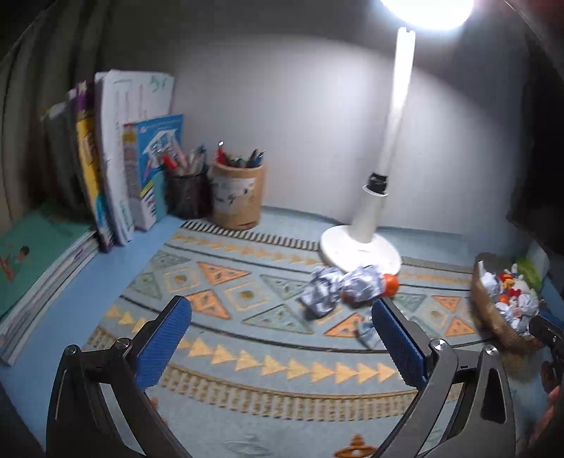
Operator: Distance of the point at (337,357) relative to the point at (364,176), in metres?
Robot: roughly 0.345 m
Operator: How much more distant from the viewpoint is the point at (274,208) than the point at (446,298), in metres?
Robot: roughly 0.176 m
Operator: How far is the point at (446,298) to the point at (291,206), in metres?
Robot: roughly 0.377 m
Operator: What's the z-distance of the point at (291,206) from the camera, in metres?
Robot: roughly 0.470 m
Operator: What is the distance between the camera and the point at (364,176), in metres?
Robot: roughly 0.411 m
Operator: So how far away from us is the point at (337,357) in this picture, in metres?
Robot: roughly 0.215 m
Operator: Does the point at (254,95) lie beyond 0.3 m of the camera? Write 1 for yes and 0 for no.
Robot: 1
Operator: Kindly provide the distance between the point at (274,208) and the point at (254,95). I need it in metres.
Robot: roughly 0.247 m
